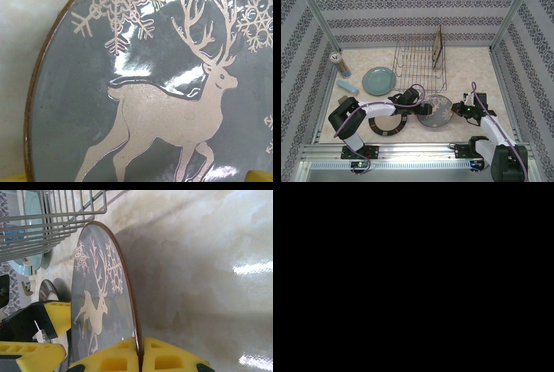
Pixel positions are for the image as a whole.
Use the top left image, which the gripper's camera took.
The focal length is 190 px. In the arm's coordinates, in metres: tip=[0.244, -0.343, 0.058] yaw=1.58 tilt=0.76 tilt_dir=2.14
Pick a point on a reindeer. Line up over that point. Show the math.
Reindeer: at (157, 123)
Where the gripper would land: (139, 172)
Error right in the image: about 0.012 m
Error up in the image: about 0.026 m
Image right, in the arm's axes = (cos(yaw), sin(yaw)) = (cos(1.58), sin(1.58)) = (-0.009, 1.000)
Image up, in the arm's axes = (-sin(yaw), cos(yaw)) = (-1.000, -0.009)
Move = error right * image right + error up * image up = 0.012 * (-0.009, 1.000) + 0.026 * (-1.000, -0.009) = (-0.026, 0.012) m
New position = tip + move = (0.244, -0.343) + (-0.026, 0.012) = (0.218, -0.331) m
Length of the move = sqrt((-0.026)^2 + 0.012^2) = 0.029 m
Already lined up (within 0.02 m)? 0.029 >= 0.02, so no
